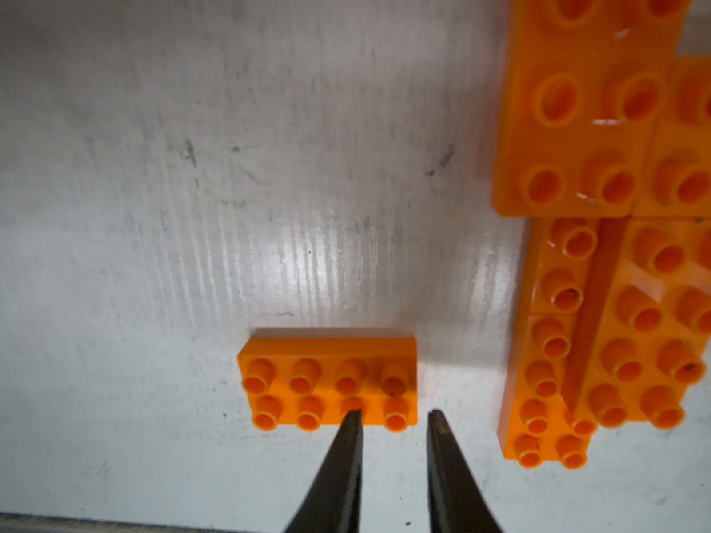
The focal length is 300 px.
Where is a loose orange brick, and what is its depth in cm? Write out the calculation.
Location: (330, 383)
Edges: (241, 380), (416, 381)
Size in the image = √((416 - 241)² + (381 - 380)²) = 175 px
Physical size ≈ 6.2 cm
Depth = focal length × physical size / size in the image = 300 × 6.2 / 175 = 10.6 cm
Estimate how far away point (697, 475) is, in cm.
13.6
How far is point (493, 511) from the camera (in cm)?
14.6
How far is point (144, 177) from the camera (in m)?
0.09
